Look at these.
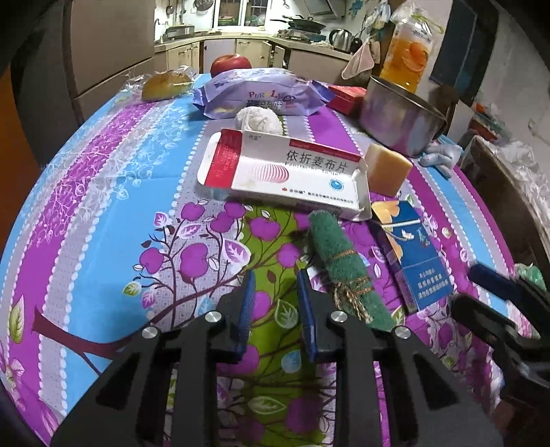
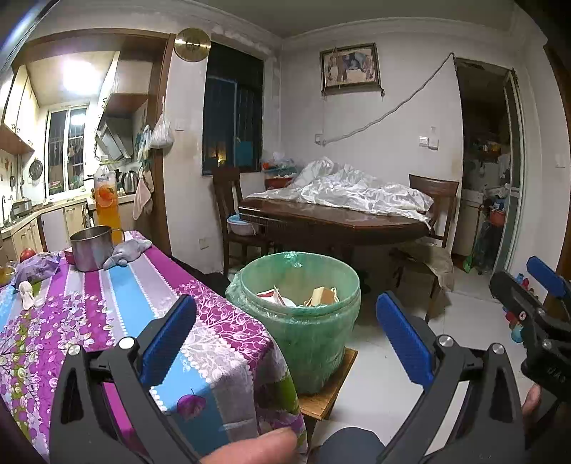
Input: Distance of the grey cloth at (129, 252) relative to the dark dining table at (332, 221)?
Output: 66.2 centimetres.
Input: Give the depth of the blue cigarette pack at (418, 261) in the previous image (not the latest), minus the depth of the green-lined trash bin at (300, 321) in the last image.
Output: -19.1 centimetres.
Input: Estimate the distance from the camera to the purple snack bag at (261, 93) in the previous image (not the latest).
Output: 22.5 centimetres.
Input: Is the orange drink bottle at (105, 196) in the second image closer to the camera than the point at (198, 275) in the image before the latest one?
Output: No.
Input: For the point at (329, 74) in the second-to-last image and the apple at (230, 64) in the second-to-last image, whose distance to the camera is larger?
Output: The point at (329, 74) in the second-to-last image.
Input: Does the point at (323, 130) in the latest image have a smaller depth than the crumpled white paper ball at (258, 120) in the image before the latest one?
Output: No.
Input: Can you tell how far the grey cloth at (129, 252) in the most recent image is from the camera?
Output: 44.3 centimetres.
